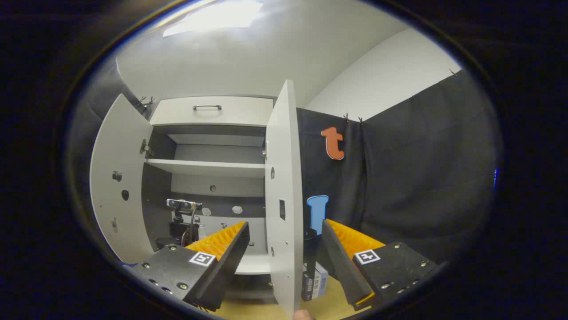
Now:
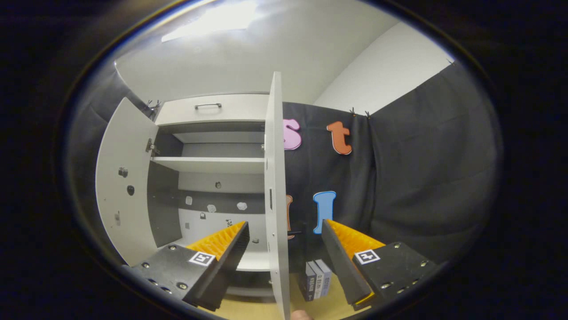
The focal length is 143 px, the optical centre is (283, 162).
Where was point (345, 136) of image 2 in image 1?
[338, 141]
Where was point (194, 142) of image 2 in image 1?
[188, 143]
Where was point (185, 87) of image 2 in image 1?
[179, 84]
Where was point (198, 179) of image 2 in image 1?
[192, 182]
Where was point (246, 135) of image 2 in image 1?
[243, 139]
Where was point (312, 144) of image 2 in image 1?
[306, 149]
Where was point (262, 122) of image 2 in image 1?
[263, 127]
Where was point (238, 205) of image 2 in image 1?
[234, 209]
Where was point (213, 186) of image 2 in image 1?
[207, 189]
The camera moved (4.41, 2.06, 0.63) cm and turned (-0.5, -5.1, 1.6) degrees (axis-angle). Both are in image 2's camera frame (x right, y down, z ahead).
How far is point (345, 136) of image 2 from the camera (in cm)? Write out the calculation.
In image 1: (338, 141)
Lens distortion: too large to triangulate
Depth: about 94.9 cm
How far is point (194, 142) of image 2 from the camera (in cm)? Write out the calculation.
In image 1: (188, 143)
Lens distortion: too large to triangulate
Depth: about 71.0 cm
